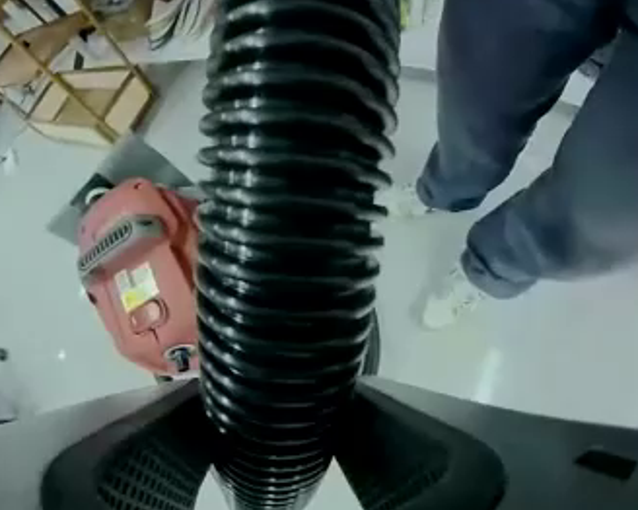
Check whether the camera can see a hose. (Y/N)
Y.
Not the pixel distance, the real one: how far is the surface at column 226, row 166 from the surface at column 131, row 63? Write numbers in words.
One thousand one hundred fifty-one millimetres.
